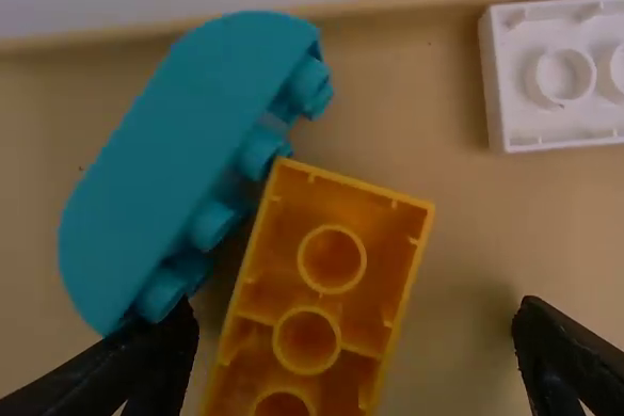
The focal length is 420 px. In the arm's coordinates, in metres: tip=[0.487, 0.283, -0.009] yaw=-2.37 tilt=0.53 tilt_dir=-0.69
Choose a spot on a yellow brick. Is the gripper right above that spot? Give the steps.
Yellow brick: at (363, 218)
Where the gripper would land: (352, 319)
Gap right in the image ≈ 0.003 m
Gap up in the image ≈ 0.023 m
Image right, in the arm's axes = (cos(yaw), sin(yaw)) = (cos(-2.37), sin(-2.37)) = (-0.717, -0.697)
Image up, in the arm's axes = (-sin(yaw), cos(yaw)) = (0.697, -0.717)
Move = gap right * image right + gap up * image up = 0.003 * (-0.717, -0.697) + 0.023 * (0.697, -0.717) = (0.014, -0.019) m
New position = tip + move = (0.487, 0.283) + (0.014, -0.019) = (0.501, 0.264) m
Distance to move = sqrt(0.014^2 + (-0.019)^2) = 0.024 m
Lined up (within 0.02 m)? 0.024 >= 0.02, so no
